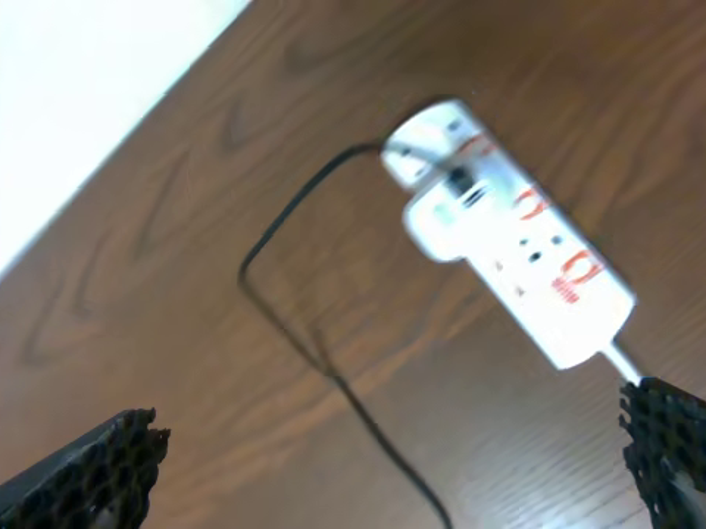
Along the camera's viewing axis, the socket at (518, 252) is 32.4 centimetres out.
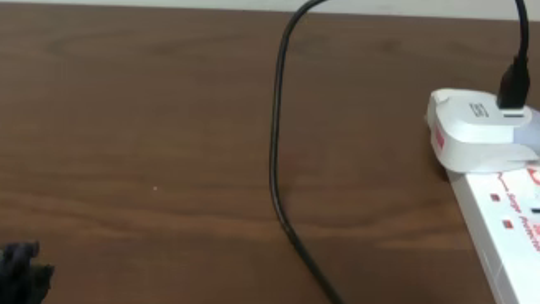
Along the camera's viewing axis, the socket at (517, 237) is 29.9 centimetres out.
